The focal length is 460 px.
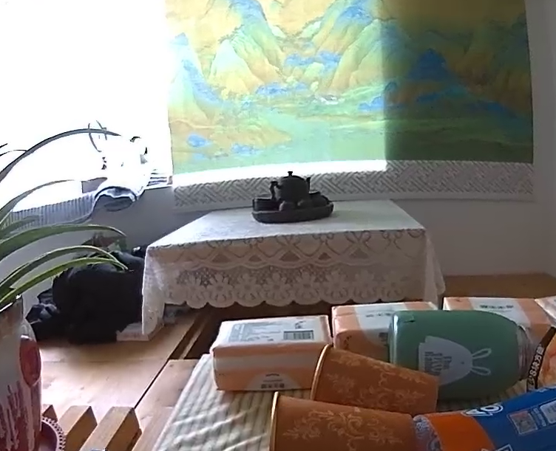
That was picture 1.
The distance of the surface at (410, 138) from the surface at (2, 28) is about two hundred thirty centimetres.
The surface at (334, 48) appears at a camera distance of one hundred seventy centimetres.
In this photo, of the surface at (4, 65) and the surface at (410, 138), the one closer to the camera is the surface at (410, 138).
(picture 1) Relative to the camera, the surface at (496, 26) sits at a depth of one hundred sixty centimetres.
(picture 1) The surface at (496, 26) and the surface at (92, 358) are one hundred ninety-two centimetres apart.
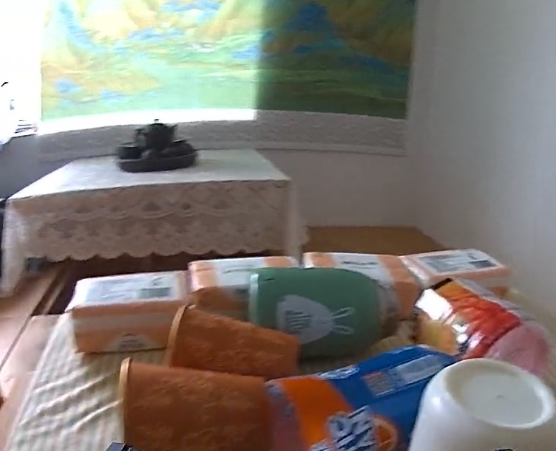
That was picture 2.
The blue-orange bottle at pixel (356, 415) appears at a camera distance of twenty-three centimetres.
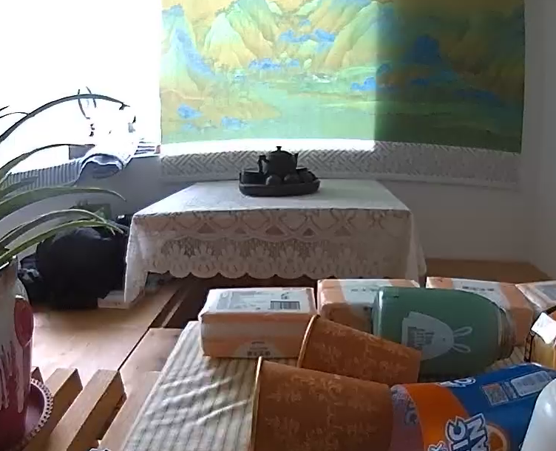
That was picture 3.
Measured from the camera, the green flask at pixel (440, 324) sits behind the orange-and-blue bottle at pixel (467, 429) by twelve centimetres.
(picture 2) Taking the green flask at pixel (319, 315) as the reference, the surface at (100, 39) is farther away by one hundred twenty-one centimetres.
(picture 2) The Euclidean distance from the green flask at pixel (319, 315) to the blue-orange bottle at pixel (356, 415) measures twelve centimetres.
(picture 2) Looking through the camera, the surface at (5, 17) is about one hundred fifty-one centimetres away.
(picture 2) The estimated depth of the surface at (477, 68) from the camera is one hundred forty-eight centimetres.
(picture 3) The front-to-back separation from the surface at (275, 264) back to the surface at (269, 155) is twenty-three centimetres.
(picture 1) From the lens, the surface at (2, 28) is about two hundred ten centimetres away.
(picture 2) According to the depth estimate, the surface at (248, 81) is one hundred seventy-one centimetres from the camera.
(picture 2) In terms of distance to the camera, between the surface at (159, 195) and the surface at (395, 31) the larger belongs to the surface at (395, 31).
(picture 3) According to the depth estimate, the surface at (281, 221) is one hundred thirteen centimetres from the camera.
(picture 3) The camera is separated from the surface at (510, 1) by one hundred fifty-seven centimetres.
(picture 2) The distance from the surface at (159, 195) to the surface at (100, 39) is ninety-two centimetres.
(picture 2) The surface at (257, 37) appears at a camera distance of one hundred sixty-six centimetres.
